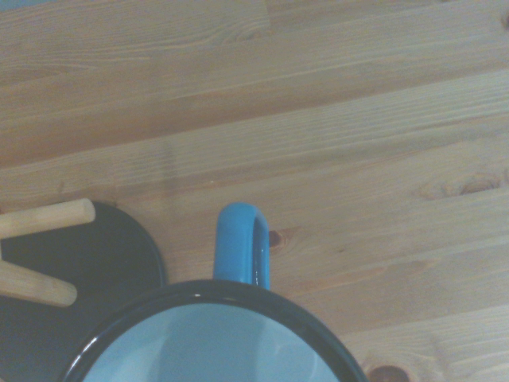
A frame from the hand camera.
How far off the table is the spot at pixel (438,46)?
~0.0 centimetres
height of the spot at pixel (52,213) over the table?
~21.9 centimetres
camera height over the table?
~39.8 centimetres
